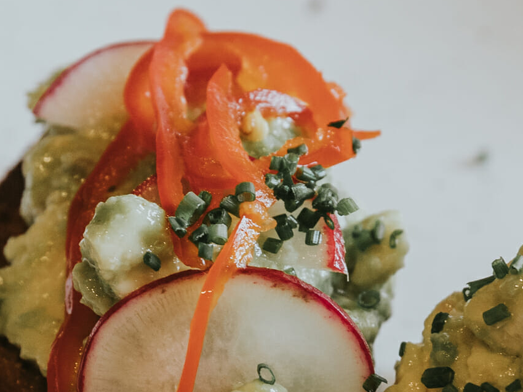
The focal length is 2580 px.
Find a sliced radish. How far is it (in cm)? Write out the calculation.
Location: (231, 346)
Edges: (91, 340), (368, 352)
Size in pixels = √((368 - 91)² + (352 - 340)²) = 277 px
Actual size ≈ 4.3 cm
Depth = focal length × actual size / size in pixels = 2580 × 4.3 / 277 = 40.1 cm
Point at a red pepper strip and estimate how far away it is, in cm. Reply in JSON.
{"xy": [203, 322], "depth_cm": 39.6}
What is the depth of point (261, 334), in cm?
39.9
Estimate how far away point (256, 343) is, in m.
0.399
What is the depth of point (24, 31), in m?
0.513
